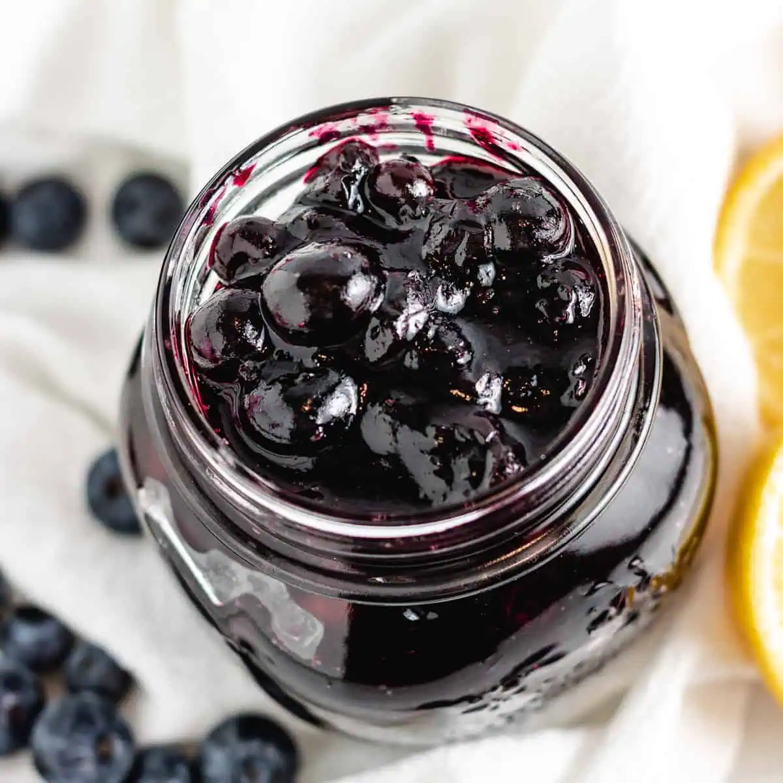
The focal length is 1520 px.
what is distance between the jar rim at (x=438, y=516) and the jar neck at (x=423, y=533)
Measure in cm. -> Approximately 0.3 centimetres.
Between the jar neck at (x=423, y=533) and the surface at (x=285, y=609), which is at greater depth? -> The surface at (x=285, y=609).
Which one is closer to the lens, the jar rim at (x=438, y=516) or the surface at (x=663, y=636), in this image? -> The jar rim at (x=438, y=516).
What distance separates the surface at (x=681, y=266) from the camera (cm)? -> Approximately 25.8 centimetres.
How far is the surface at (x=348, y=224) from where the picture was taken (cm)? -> Approximately 20.3 centimetres.
